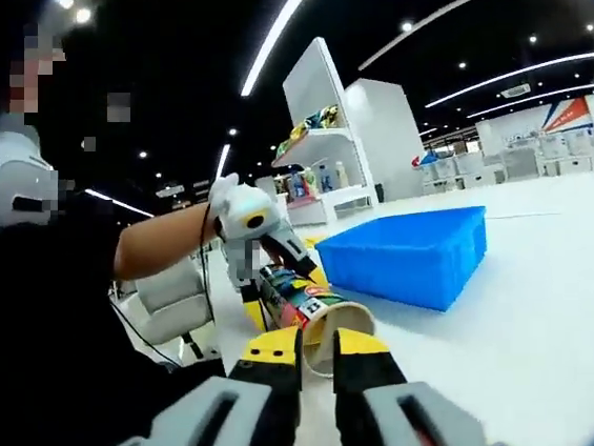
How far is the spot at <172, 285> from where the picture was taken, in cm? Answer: Around 135.5 cm.
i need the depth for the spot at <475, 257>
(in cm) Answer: Close to 21.3 cm.
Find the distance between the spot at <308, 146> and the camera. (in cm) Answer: Close to 137.3 cm.
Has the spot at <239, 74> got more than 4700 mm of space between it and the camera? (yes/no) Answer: No
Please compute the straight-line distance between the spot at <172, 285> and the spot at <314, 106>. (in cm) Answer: Roughly 167.3 cm in a straight line.
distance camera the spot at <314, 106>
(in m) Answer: Around 1.526 m.
